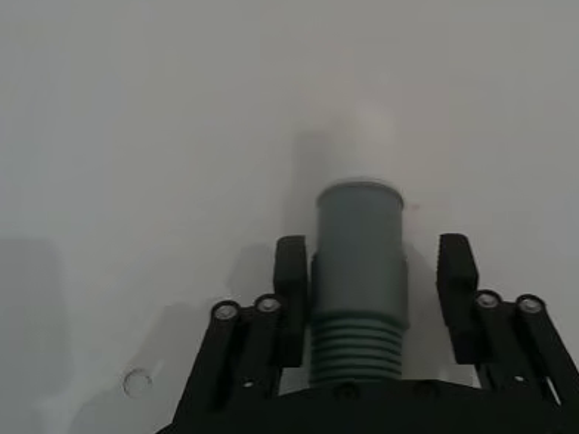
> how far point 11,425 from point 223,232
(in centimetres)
8.1 centimetres.
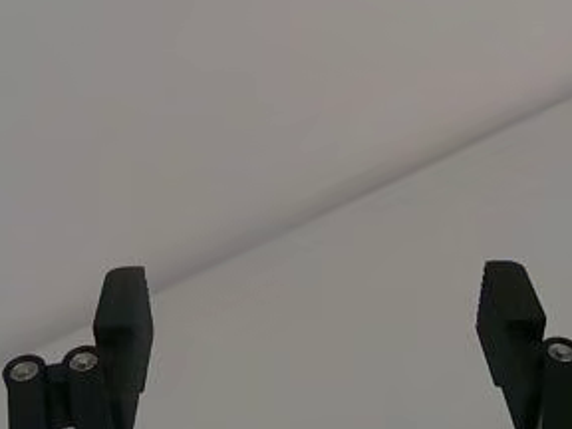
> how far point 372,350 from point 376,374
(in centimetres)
1.4 centimetres.
